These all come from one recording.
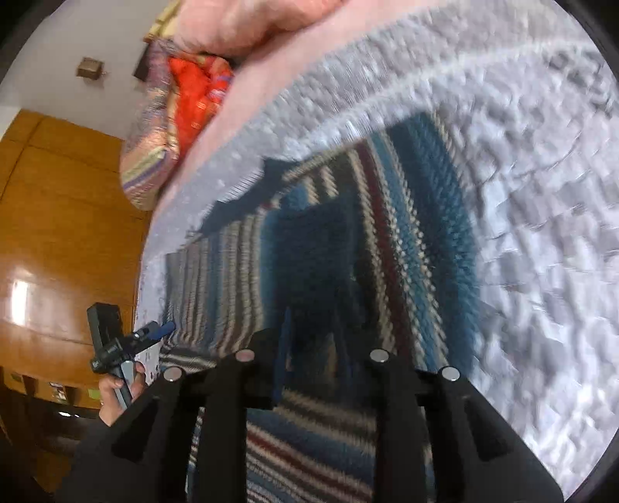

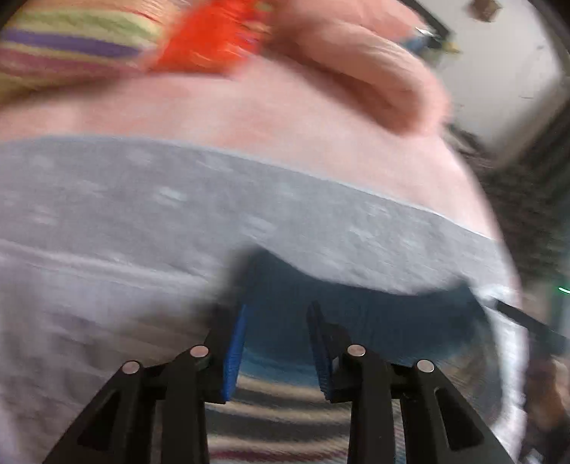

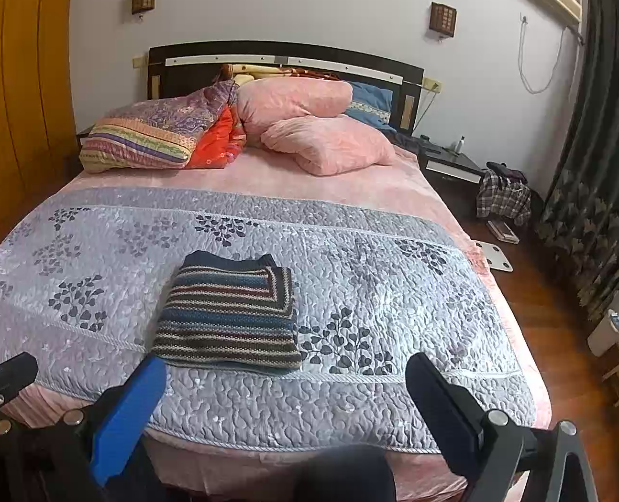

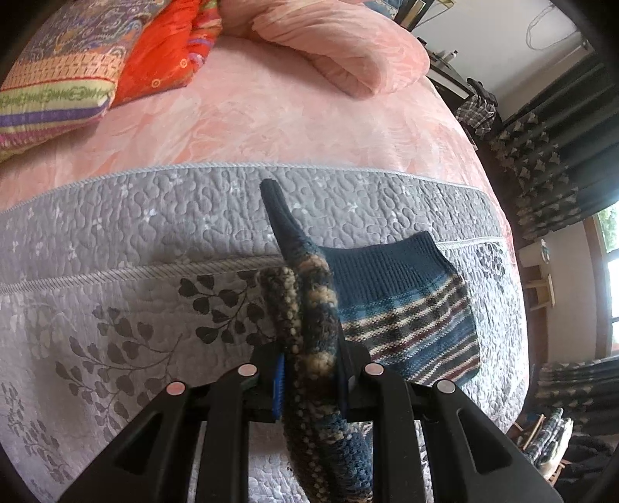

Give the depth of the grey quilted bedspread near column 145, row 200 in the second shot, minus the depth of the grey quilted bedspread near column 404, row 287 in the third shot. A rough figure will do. -51 centimeters
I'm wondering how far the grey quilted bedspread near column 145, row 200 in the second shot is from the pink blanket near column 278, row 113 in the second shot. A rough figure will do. approx. 25 centimeters
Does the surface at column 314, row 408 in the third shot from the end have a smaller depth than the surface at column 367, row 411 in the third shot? yes
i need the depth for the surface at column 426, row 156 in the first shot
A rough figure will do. approx. 13 centimeters
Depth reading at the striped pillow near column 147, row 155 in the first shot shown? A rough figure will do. approx. 54 centimeters
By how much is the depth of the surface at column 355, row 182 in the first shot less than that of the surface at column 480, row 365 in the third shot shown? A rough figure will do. 37 centimeters
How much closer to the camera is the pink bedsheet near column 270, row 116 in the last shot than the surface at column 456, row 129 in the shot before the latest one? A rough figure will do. 163 centimeters
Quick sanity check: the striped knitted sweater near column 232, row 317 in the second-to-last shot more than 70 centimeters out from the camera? no
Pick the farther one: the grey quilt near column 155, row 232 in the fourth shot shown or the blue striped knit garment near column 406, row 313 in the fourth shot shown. the blue striped knit garment
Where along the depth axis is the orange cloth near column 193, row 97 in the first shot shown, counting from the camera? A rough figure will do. approx. 56 centimeters
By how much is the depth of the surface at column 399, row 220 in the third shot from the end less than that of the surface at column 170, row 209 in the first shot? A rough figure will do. 31 centimeters
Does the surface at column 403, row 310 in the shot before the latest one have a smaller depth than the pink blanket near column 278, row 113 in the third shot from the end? no
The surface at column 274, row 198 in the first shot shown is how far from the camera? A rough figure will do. approx. 23 centimeters
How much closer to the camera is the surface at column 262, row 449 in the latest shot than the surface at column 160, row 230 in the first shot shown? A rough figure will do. 45 centimeters
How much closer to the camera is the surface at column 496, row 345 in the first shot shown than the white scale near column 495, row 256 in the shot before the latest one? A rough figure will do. 172 centimeters
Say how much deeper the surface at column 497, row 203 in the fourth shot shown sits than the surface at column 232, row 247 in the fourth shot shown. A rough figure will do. approx. 35 centimeters
